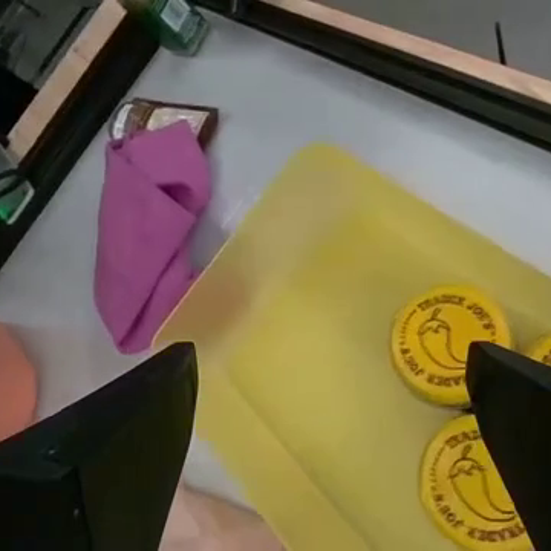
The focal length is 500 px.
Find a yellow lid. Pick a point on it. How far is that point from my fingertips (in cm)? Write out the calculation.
Where the fingertips would meet: pixel (338, 363), depth ≈ 10.9 cm
Yellow lid: pixel (450, 319), depth ≈ 20.0 cm
Forward = object depth - fingertip depth = 20.0 - 10.9 = 9.1 cm
Right of the fingertips ≈ 5.4 cm
Down from the fingertips ≈ -0.2 cm
Distance = √(forward² + right² + down²) = √(9.1² + 5.4² + (-0.2)²) = 10.6 cm
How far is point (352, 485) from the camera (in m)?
0.31
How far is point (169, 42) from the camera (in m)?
0.52
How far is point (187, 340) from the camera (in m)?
0.36
